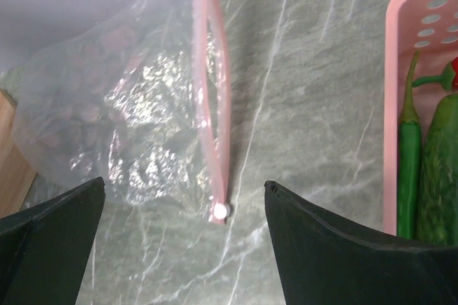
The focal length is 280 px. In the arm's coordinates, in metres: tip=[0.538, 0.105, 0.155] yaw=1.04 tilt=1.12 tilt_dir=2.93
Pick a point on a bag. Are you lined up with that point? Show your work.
Bag: at (116, 108)
Where the gripper would land if lowered vertically: (266, 190)
Offset right in the picture ≈ -0.207 m
Offset up in the picture ≈ 0.114 m
Picture right, in the arm's axes = (cos(yaw), sin(yaw)) = (cos(1.04), sin(1.04)) = (0.506, 0.862)
Picture up, in the arm's axes = (-sin(yaw), cos(yaw)) = (-0.862, 0.506)
Move = offset right · picture right + offset up · picture up = -0.207 · (0.506, 0.862) + 0.114 · (-0.862, 0.506) = (-0.203, -0.121) m
Target = tip + move = (0.538, 0.105) + (-0.203, -0.121) = (0.335, -0.016) m
Distance to move = √((-0.203)² + (-0.121)²) = 0.236 m
Lined up (within 0.02 m)? 0.236 ≥ 0.02, so no
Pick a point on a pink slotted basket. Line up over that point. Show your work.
Pink slotted basket: at (421, 27)
Where the gripper would land if lowered vertically: (266, 190)
Offset right in the picture ≈ 0.120 m
Offset up in the picture ≈ 0.102 m
Picture right, in the arm's axes = (cos(yaw), sin(yaw)) = (cos(1.04), sin(1.04)) = (0.506, 0.862)
Picture up, in the arm's axes = (-sin(yaw), cos(yaw)) = (-0.862, 0.506)
Move = offset right · picture right + offset up · picture up = 0.120 · (0.506, 0.862) + 0.102 · (-0.862, 0.506) = (-0.027, 0.155) m
Target = tip + move = (0.538, 0.105) + (-0.027, 0.155) = (0.511, 0.260) m
Distance to move = √((-0.027)² + 0.155²) = 0.157 m
Lined up to begin with (within 0.02 m)? 0.157 ≥ 0.02, so no
